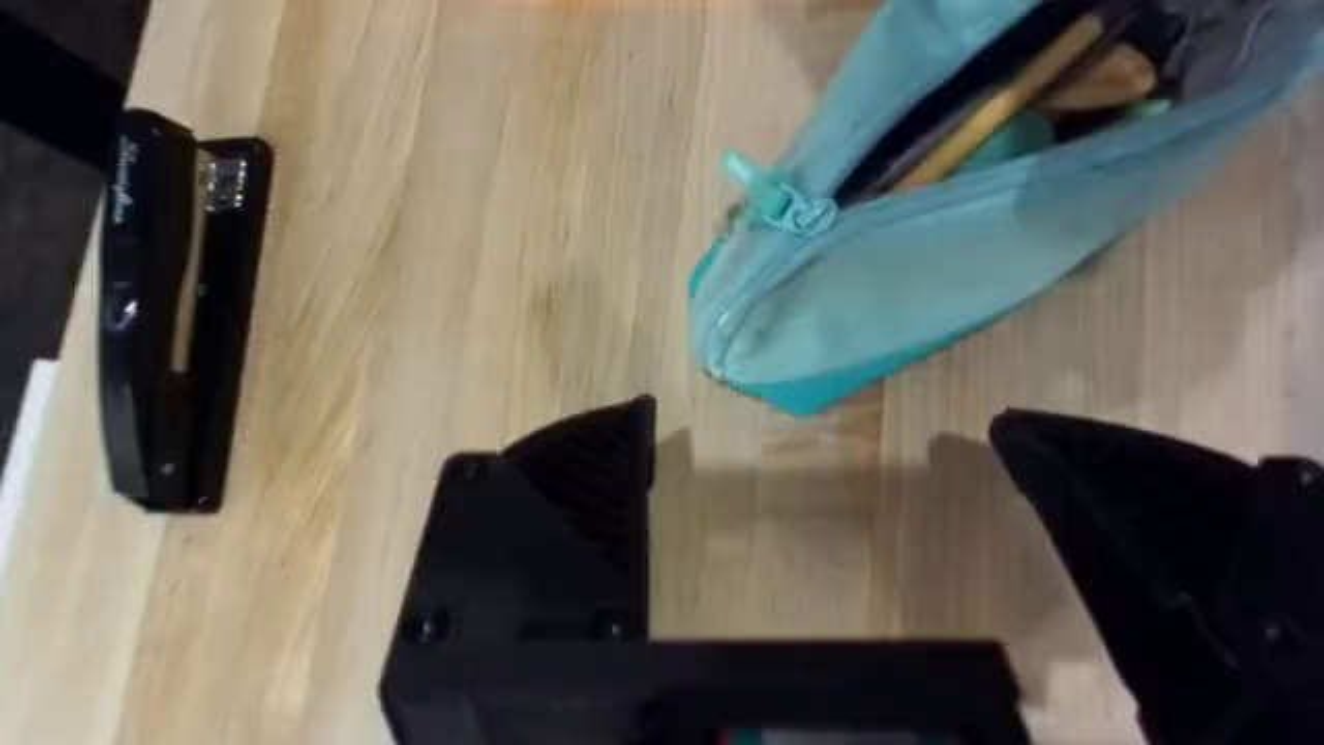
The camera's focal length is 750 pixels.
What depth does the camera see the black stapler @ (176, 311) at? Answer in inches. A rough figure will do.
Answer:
~13 inches.
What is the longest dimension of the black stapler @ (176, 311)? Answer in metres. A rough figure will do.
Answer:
~0.17 metres.
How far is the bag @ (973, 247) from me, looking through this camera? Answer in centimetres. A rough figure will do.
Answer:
~24 centimetres.
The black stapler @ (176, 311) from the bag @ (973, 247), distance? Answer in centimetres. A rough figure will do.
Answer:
~33 centimetres.
